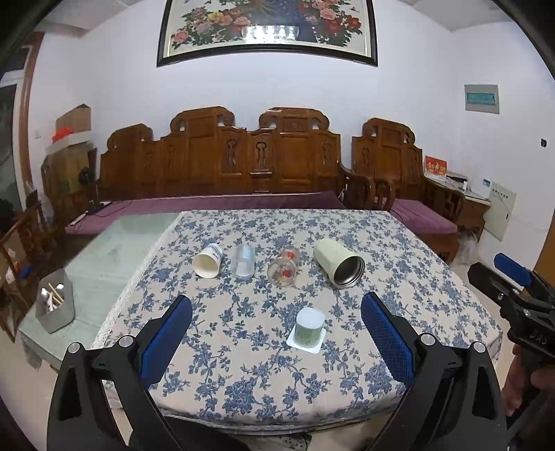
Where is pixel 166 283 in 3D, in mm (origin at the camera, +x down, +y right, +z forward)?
(122, -286, 488)

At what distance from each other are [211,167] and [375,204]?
117.7 centimetres

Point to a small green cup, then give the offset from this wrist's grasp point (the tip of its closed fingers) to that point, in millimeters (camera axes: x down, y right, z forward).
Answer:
(309, 328), offset (116, 52, 193)

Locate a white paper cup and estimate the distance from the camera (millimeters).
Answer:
(207, 261), 505 millimeters

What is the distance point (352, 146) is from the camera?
150.7 centimetres

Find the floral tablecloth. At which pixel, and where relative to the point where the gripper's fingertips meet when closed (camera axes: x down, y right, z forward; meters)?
(243, 375), offset (0.195, -0.056, 0.164)

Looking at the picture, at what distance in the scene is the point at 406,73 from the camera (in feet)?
3.962

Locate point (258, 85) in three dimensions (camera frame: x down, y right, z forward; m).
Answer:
(-1.138, -0.145, 1.313)

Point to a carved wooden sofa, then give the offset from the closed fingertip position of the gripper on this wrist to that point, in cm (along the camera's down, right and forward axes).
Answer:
(243,163), offset (-56.9, -25.1, 136.6)

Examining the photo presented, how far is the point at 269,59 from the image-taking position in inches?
47.82

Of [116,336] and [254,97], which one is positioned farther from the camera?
[254,97]

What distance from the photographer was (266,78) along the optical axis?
1.288m

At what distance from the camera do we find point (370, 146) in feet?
4.861

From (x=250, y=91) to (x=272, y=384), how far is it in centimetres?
170.8

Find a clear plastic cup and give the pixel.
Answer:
[245,261]

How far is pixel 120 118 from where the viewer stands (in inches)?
51.62

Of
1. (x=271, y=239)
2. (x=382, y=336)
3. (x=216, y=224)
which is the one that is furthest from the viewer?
(x=216, y=224)

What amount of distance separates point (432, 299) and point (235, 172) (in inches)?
56.71

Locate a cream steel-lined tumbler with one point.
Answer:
(340, 263)

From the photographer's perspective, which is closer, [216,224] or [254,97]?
[216,224]

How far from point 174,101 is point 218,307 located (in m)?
1.675

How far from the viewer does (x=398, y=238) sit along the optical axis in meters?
0.720

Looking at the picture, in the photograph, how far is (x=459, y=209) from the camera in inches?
43.48
